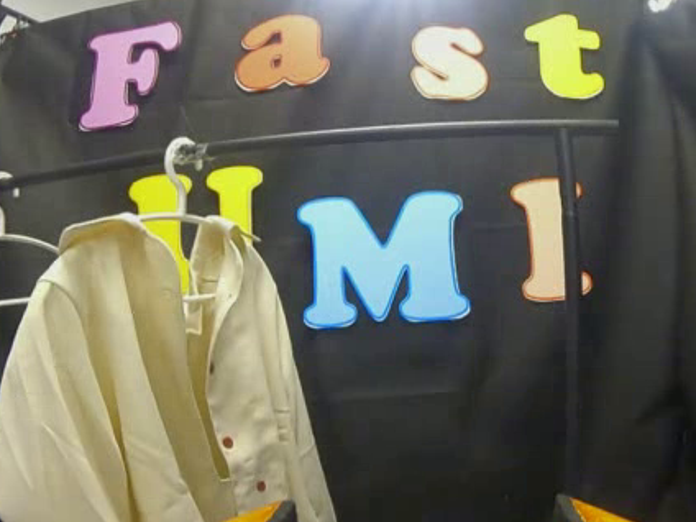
So how far away from us is the shirt located at (141, 404) in this picture, in centimeters?
Somewhere near 42.0 cm.
Along the viewing direction, how far away is the point at (340, 467), in centimeters?
It's about 110.2 cm away.
In three-dimensional space, how far apart are the point at (340, 467) and the point at (695, 207), in centimeters?
About 102.3 cm.
what depth is the point at (695, 207) at
(in centimeters)
Looks like 94.8 cm.
Please estimate how far the shirt located at (141, 404) lies from the point at (606, 393). (in centimeters)
The distance is about 101.0 cm.
